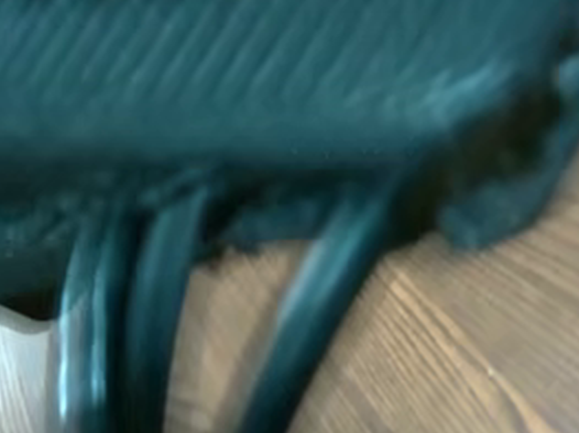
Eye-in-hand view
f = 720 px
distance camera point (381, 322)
0.472 m.
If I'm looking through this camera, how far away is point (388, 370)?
0.447 m.
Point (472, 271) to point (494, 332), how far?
0.049 m.
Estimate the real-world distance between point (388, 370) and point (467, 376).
0.050 m.
